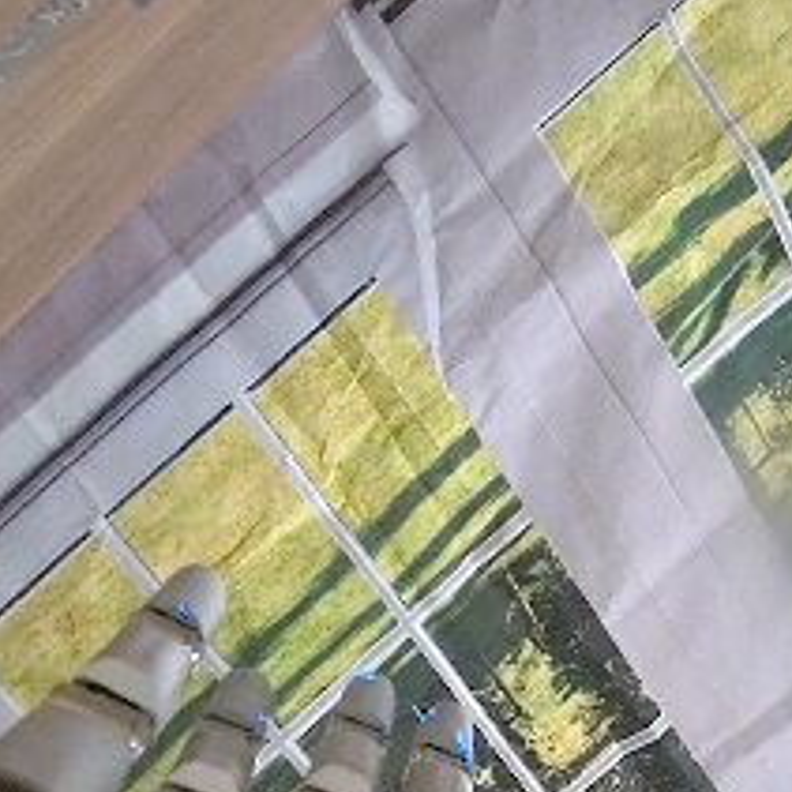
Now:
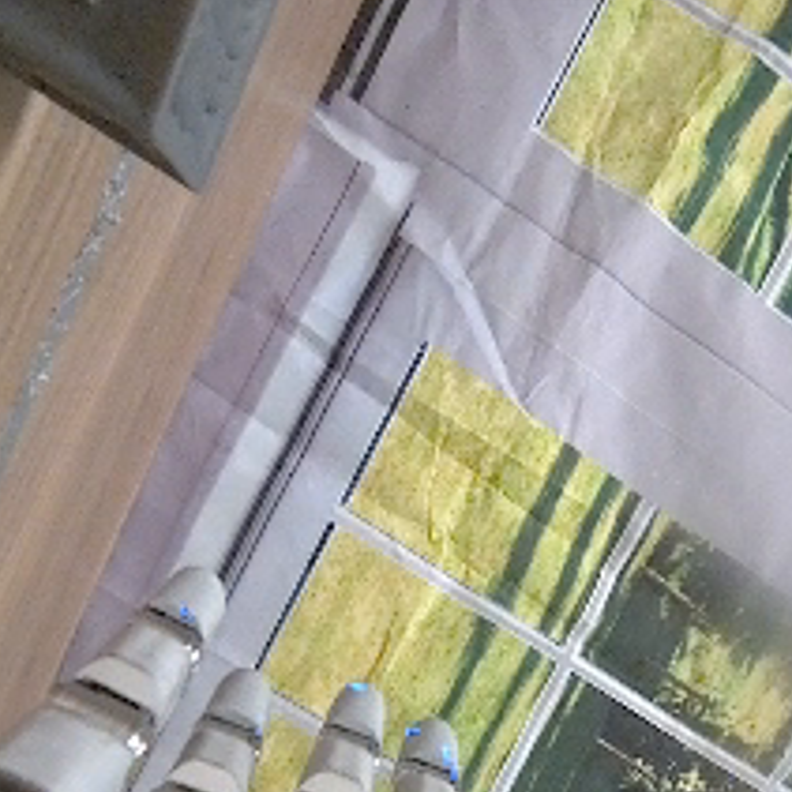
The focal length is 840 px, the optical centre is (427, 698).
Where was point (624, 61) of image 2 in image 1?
[635, 109]
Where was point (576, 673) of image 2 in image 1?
[412, 640]
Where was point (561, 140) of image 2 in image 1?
[556, 152]
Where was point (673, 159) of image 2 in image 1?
[647, 217]
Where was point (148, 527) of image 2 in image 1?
[49, 329]
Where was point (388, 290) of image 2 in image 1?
[356, 211]
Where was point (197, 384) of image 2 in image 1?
[142, 213]
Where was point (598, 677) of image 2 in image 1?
[431, 651]
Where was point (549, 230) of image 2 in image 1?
[520, 229]
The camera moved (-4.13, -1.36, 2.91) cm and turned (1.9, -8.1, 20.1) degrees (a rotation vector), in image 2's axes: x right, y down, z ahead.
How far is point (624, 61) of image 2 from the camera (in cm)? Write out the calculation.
Match in image 1: (635, 109)
Lens distortion: small, but non-square pixels can throw off triangulation
Depth by eye: about 56.1 cm
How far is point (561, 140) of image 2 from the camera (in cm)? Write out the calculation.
Match in image 1: (556, 152)
Lens distortion: small, but non-square pixels can throw off triangulation
Depth by eye: about 56.5 cm
